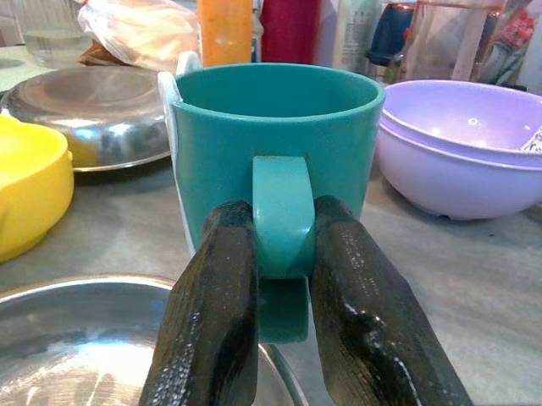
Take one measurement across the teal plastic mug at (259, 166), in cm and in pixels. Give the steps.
True size ~ 7.1 cm
Edge pixels: (174, 153), (367, 184)
Size in pixels = sqrt((367 - 174)**2 + (184 - 153)**2) = 195 px
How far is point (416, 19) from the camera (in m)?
0.347
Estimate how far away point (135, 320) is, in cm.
14.6
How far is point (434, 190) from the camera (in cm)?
23.1
